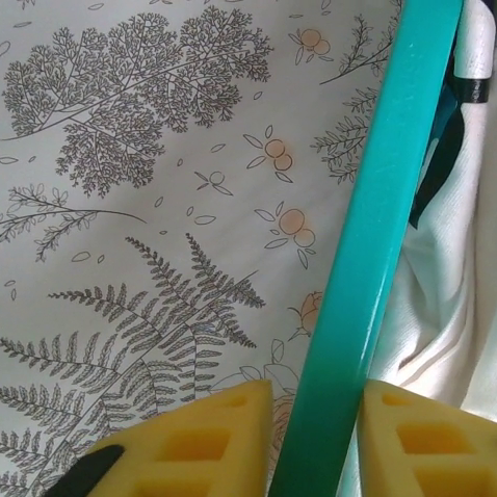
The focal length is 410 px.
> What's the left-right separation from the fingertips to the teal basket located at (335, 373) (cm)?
0.5 cm right
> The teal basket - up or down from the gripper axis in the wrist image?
up
